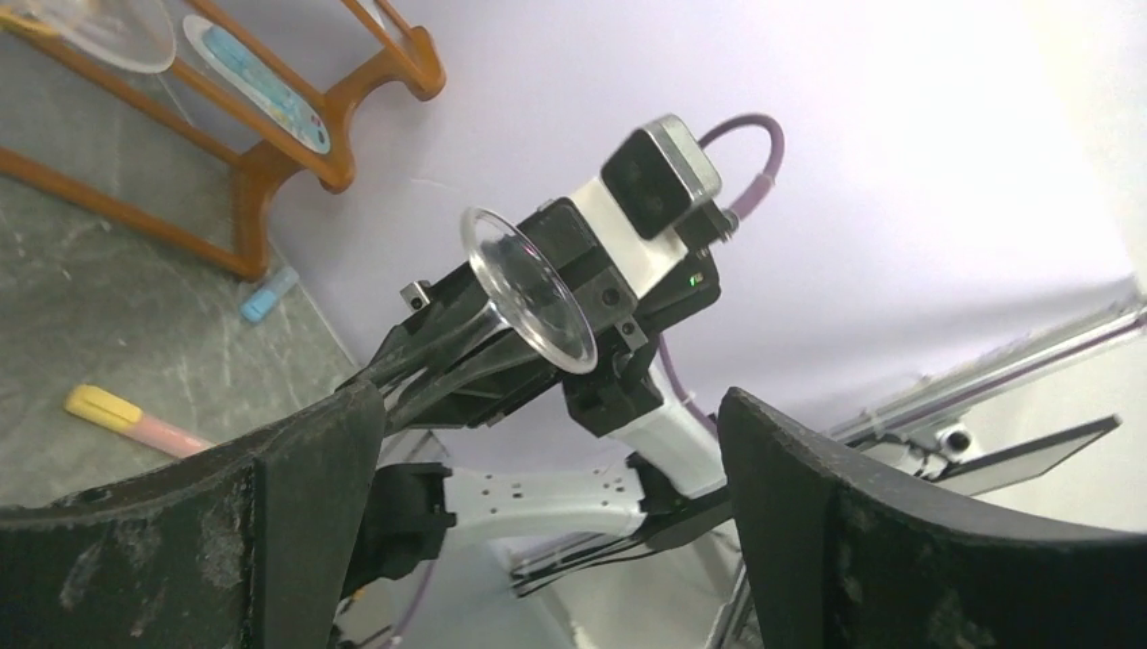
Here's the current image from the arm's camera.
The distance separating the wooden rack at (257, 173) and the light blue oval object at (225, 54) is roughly 19 cm.
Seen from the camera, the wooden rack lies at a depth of 69 cm.
